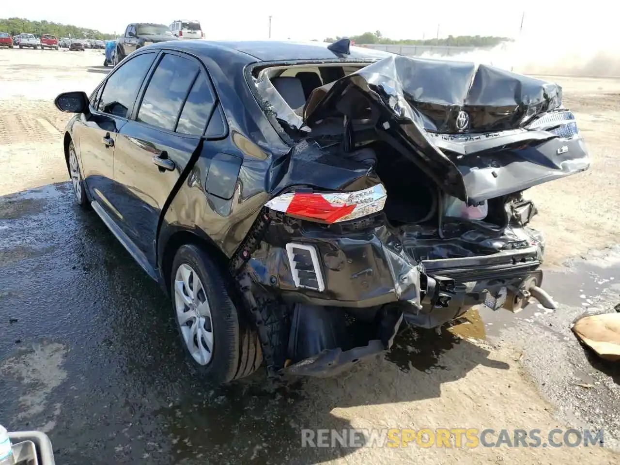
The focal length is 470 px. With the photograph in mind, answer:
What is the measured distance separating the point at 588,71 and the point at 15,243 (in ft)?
138

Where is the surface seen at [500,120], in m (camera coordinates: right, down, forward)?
(1.01, -0.59, 2.48)

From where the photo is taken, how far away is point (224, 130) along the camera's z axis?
2.49 m

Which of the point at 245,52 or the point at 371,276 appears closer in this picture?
the point at 371,276

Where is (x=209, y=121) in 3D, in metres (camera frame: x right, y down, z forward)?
(-0.56, -0.61, 2.61)

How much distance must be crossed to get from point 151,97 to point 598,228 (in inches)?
187

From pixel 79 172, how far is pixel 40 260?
1256mm

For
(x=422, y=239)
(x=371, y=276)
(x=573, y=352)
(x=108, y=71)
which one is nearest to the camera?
(x=371, y=276)

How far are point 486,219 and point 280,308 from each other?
143 centimetres

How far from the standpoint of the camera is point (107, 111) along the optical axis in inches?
158

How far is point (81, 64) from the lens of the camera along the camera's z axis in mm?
27344

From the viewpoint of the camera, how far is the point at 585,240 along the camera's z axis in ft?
16.0

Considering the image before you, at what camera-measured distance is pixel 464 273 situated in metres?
2.44

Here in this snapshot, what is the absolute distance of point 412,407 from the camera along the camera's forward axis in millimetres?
2609

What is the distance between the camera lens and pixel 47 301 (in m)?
3.51

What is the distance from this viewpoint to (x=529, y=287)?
271 cm

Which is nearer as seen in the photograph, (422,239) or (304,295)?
(304,295)

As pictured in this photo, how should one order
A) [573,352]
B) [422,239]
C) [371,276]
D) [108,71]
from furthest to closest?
[108,71]
[573,352]
[422,239]
[371,276]

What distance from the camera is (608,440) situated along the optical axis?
244 centimetres

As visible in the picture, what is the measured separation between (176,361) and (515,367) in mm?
2122

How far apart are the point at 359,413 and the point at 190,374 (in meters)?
1.02

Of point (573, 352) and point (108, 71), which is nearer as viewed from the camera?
point (573, 352)

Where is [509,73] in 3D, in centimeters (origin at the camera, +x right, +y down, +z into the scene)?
(111, -88, 261)
